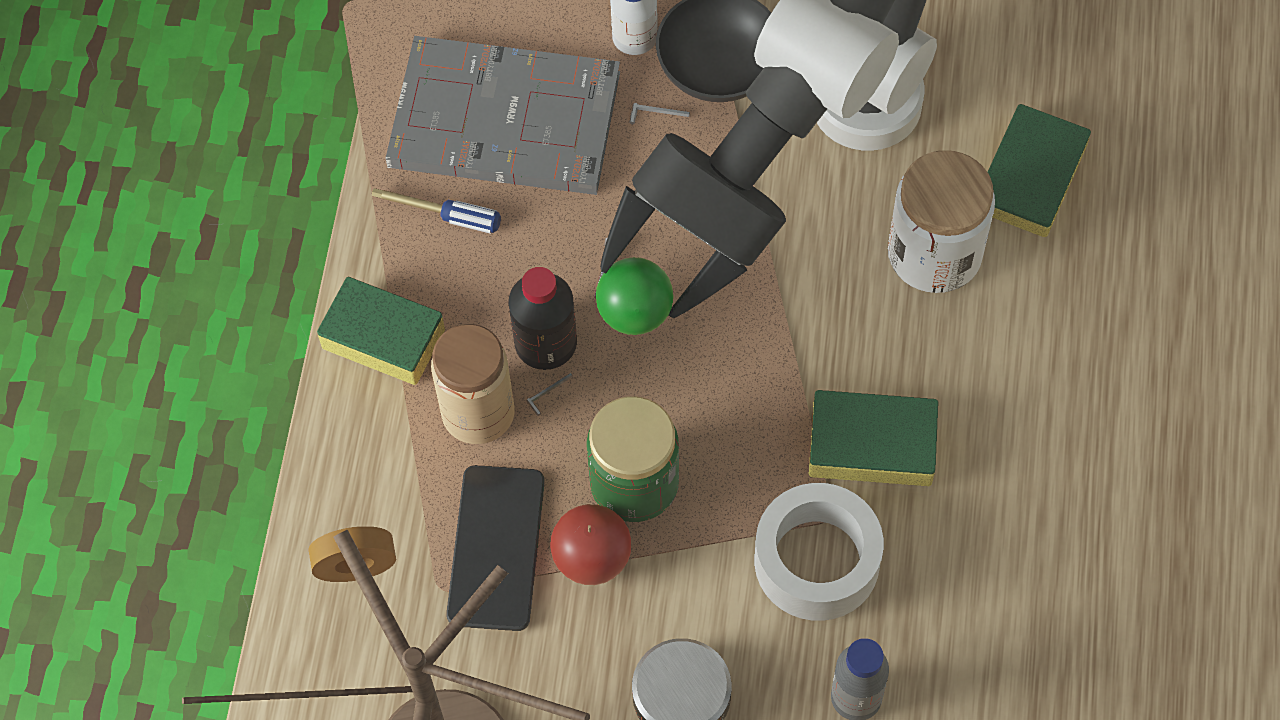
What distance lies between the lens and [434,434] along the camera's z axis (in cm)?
219.3

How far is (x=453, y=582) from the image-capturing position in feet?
6.962

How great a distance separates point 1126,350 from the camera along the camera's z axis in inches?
87.44

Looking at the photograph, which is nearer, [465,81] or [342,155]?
[465,81]

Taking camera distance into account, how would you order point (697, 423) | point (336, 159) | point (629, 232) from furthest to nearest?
point (336, 159)
point (697, 423)
point (629, 232)

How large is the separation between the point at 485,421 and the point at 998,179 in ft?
1.776

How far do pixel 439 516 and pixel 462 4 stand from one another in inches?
21.51

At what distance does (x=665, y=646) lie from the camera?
2068 mm

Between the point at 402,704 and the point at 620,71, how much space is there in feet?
2.188

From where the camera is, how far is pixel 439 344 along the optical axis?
2094mm

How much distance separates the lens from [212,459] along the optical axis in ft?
10.221

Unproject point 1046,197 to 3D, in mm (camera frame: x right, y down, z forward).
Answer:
(382, -153, 2261)

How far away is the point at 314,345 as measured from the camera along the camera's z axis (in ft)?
7.338

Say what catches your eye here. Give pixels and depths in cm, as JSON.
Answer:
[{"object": "ball", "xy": [634, 296], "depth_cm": 204.0}, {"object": "phone", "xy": [495, 539], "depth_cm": 213.9}]

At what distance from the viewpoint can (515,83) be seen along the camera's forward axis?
2331mm

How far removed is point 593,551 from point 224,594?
108.3 centimetres

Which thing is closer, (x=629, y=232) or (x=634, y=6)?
(x=629, y=232)

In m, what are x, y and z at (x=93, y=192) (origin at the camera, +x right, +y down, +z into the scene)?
(-0.746, -0.229, 3.289)
